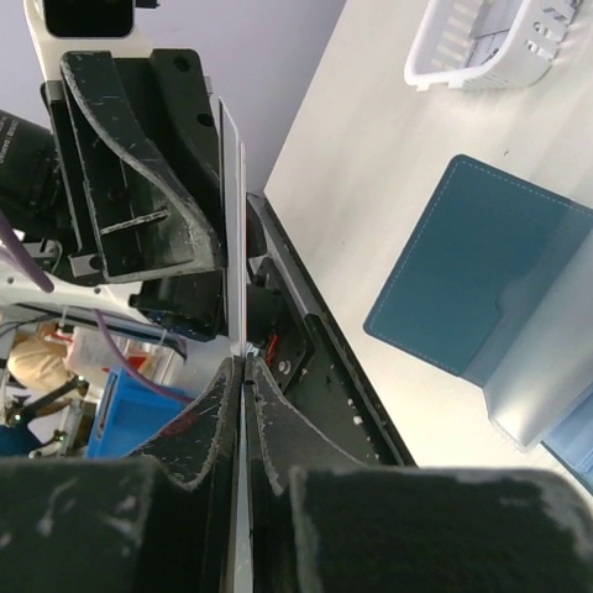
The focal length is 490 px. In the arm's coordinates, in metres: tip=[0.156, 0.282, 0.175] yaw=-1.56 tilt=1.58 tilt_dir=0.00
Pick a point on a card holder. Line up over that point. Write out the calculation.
Card holder: pixel (492, 290)
Spot straight below the gripper: (569, 454)
Gap right in the image ≈ 0.007 m (measured parallel to the ground, though from here the point appears left of the landing spot)
Gap up in the image ≈ 0.078 m
Image right, in the arm's axes = (cos(yaw), sin(yaw)) = (cos(-1.56), sin(-1.56)) = (0.011, -1.000)
Image up, in the arm's axes = (-sin(yaw), cos(yaw)) = (1.000, 0.011)
Move = gap right × image right + gap up × image up = 0.007 × (0.011, -1.000) + 0.078 × (1.000, 0.011) = (0.078, -0.006) m
New position = tip + move = (0.156, 0.282) + (0.078, -0.006) = (0.234, 0.276) m
Distance to move = √(0.078² + (-0.006)²) = 0.078 m
Lined up before moving (within 0.02 m)? 0.078 ≥ 0.02, so no
